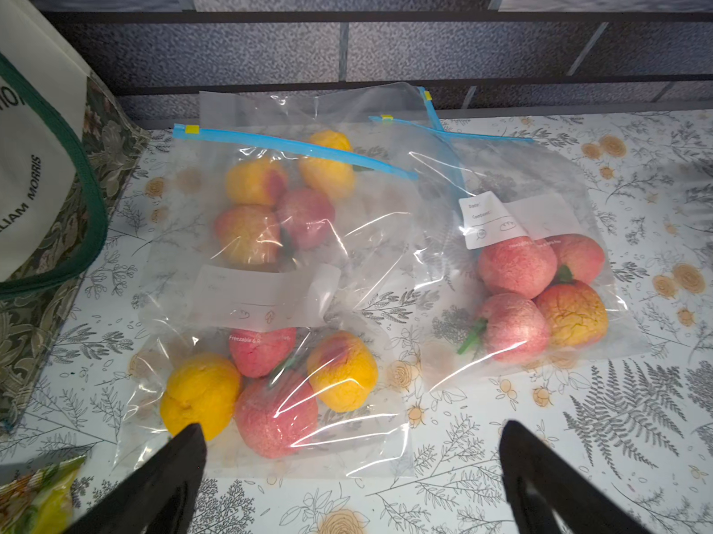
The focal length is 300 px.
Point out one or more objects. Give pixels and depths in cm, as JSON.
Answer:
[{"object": "yellow snack packet", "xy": [9, 499], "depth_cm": 23.8}]

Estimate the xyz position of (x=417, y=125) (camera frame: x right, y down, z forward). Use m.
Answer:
(0.086, -0.188, 0.428)

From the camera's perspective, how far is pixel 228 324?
24.9 centimetres

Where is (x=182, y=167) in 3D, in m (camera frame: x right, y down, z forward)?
(-0.226, -0.121, 0.382)

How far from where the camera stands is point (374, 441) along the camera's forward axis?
0.963 ft

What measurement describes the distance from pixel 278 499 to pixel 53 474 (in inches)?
7.59

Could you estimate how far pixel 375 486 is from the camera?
0.921ft

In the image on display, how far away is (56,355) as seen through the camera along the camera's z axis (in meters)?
0.29

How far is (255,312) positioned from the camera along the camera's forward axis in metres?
0.25

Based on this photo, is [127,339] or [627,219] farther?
[627,219]

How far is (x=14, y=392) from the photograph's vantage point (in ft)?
0.88

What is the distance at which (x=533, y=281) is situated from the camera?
1.040 feet

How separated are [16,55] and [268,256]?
241 millimetres

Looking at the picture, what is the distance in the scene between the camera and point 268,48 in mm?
368

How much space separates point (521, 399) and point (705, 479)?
7.47 inches

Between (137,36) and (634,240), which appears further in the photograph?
(634,240)

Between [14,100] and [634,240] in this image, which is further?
[634,240]

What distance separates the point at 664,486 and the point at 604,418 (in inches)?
2.83
